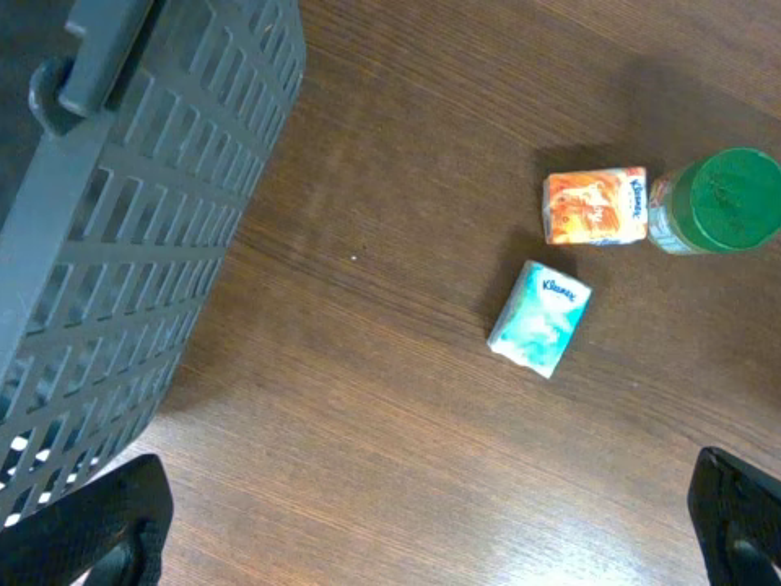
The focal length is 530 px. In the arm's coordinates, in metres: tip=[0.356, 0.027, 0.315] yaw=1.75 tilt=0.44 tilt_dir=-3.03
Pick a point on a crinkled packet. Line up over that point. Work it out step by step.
Crinkled packet: at (539, 318)
Going straight down, the gripper lands at: (420, 331)
Offset right in the image ≈ 0.088 m
Offset up in the image ≈ 0.013 m
Image right, in the arm's axes = (cos(yaw), sin(yaw)) = (cos(1.75), sin(1.75)) = (-0.178, 0.984)
Image up, in the arm's axes = (-sin(yaw), cos(yaw)) = (-0.984, -0.178)
Move = offset right × image right + offset up × image up = 0.088 × (-0.178, 0.984) + 0.013 × (-0.984, -0.178) = (-0.028, 0.084) m
Target = tip + move = (0.356, 0.027) + (-0.028, 0.084) = (0.328, 0.111) m
Distance to move = √((-0.028)² + 0.084²) = 0.089 m
Already lined up (within 0.02 m)? 0.089 ≥ 0.02, so no
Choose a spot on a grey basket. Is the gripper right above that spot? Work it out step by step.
Grey basket: at (59, 303)
Going straight down, the gripper lands at: (420, 331)
Offset right in the image ≈ -0.134 m
Offset up in the image ≈ 0.028 m
Image right, in the arm's axes = (cos(yaw), sin(yaw)) = (cos(1.75), sin(1.75)) = (-0.178, 0.984)
Image up, in the arm's axes = (-sin(yaw), cos(yaw)) = (-0.984, -0.178)
Move = offset right × image right + offset up × image up = -0.134 × (-0.178, 0.984) + 0.028 × (-0.984, -0.178) = (-0.004, -0.137) m
Target = tip + move = (0.356, 0.027) + (-0.004, -0.137) = (0.352, -0.110) m
Distance to move = √((-0.004)² + (-0.137)²) = 0.137 m
Lined up (within 0.02 m)? 0.137 ≥ 0.02, so no
